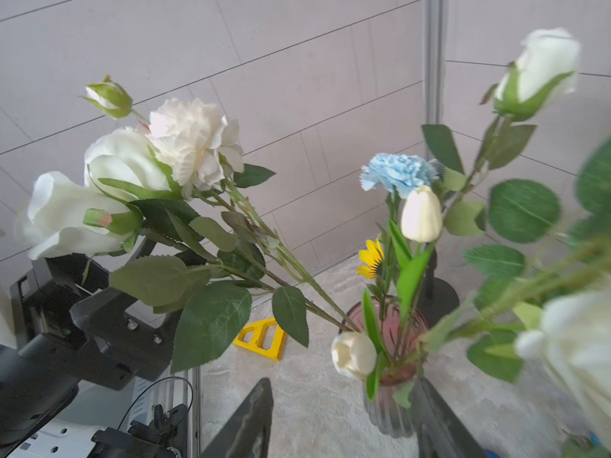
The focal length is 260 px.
> Would the light blue carnation survive a crop that discards everything to the left of the gripper?
yes
> Sliding the camera sideways to centre the light blue carnation, which way should it move, left or right?
right
